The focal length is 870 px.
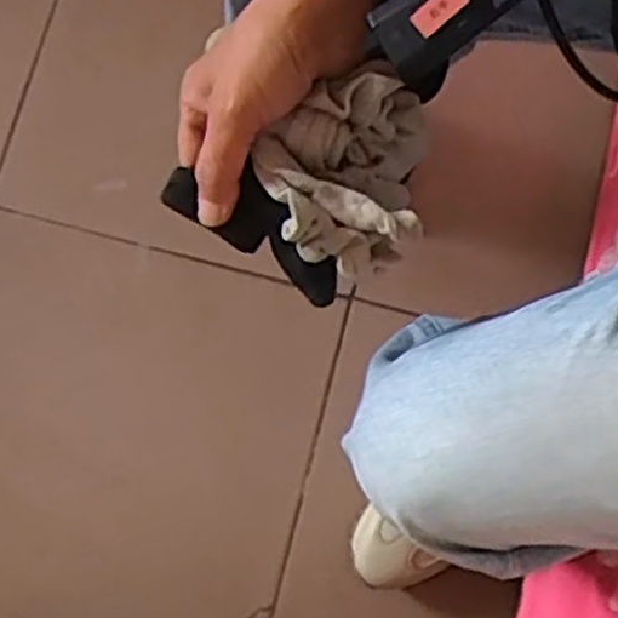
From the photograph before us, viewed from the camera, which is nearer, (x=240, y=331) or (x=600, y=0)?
(x=600, y=0)

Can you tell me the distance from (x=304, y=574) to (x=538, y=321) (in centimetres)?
53.2

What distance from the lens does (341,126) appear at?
416 mm

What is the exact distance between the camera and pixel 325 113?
1.374 feet

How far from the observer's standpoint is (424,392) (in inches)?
16.08

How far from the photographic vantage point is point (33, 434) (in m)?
0.896

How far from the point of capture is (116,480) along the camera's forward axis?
2.973 ft

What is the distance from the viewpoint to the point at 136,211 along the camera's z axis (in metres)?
0.921

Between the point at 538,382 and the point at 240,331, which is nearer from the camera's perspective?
the point at 538,382

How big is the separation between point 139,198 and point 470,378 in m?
0.608

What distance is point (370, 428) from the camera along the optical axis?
1.381 feet

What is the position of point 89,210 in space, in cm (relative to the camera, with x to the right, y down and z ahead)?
(-23.1, -10.4, 90.4)

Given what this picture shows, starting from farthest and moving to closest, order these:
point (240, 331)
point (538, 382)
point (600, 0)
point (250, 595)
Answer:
point (240, 331), point (250, 595), point (600, 0), point (538, 382)

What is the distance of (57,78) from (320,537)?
1.838 feet

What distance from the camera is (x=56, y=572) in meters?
0.861

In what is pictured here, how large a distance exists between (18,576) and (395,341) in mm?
536

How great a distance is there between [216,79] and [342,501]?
0.552 meters

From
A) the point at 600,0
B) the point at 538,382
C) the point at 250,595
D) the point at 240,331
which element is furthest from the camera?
the point at 240,331

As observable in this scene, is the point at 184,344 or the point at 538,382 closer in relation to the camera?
the point at 538,382

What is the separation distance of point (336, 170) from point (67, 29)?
2.023 ft

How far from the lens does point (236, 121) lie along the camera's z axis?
398 mm

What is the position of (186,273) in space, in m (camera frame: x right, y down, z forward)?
(-0.131, -0.038, 0.924)

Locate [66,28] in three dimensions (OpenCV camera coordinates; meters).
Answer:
(-0.264, -0.304, 0.930)
